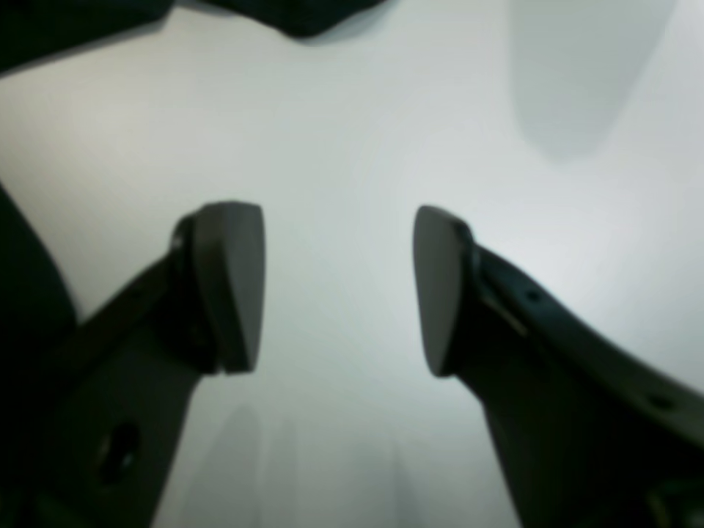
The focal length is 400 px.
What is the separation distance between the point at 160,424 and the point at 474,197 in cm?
21.1

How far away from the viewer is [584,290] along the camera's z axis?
24.2 cm

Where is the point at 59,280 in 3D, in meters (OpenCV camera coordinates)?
(-0.133, 0.008, 0.177)

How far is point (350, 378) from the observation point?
19.8cm

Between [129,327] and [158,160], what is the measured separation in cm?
16.3

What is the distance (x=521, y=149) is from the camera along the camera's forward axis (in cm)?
25.9

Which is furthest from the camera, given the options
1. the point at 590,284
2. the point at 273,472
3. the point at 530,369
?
the point at 590,284

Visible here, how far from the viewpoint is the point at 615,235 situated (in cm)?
25.8

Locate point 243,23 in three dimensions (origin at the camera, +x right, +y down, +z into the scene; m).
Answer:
(-0.065, -0.143, 0.236)

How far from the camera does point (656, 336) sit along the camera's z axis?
0.245 m

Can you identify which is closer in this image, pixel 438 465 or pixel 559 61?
pixel 438 465

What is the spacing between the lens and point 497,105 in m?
0.265

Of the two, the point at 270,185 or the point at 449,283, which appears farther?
the point at 270,185

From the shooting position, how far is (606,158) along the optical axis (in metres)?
0.274

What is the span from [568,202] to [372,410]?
178 millimetres

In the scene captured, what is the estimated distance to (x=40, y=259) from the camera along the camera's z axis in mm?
178

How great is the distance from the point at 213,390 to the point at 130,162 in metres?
0.121

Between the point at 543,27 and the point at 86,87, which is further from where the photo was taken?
the point at 543,27

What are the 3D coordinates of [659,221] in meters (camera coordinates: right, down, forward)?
(0.202, -0.028, 0.270)

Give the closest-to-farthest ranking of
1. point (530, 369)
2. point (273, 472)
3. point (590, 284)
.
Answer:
point (530, 369), point (273, 472), point (590, 284)

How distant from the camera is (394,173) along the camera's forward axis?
0.768 ft

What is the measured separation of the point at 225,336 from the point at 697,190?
342mm

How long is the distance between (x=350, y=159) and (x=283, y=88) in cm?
5.7
